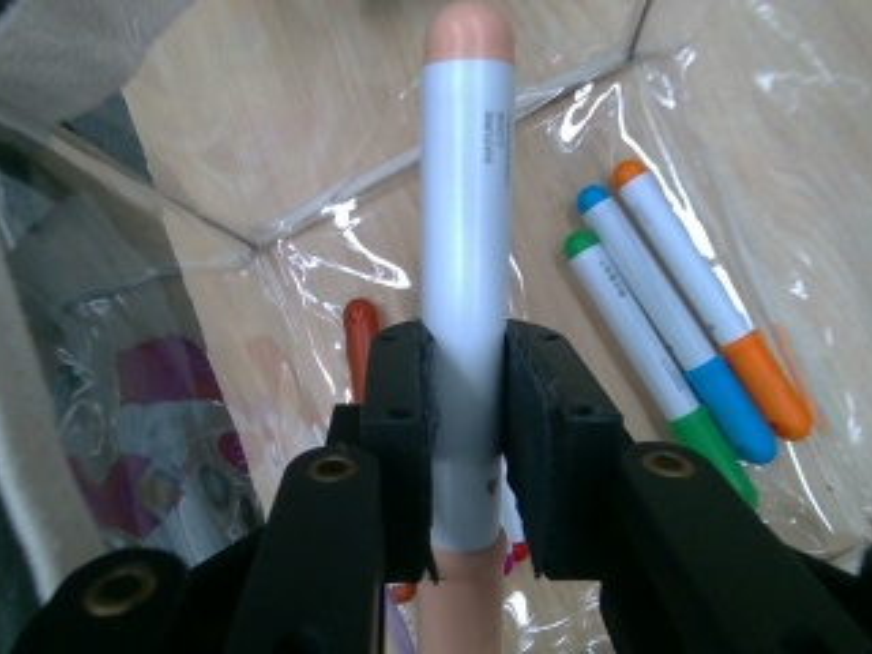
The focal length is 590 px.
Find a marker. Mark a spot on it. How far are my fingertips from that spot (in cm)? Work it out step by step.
Where the fingertips would meet: pixel (459, 361), depth ≈ 11.2 cm
Marker: pixel (737, 336), depth ≈ 24.0 cm
Forward = object depth − fingertip depth = 24.0 − 11.2 = 12.8 cm
Right of the fingertips ≈ 12.3 cm
Down from the fingertips ≈ -0.3 cm
Straight-line distance = √(forward² + right² + down²) = √(12.8² + 12.3² + (-0.3)²) = 17.8 cm
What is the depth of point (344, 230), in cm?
28.3
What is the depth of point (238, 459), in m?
0.290
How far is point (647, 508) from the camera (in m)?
0.064
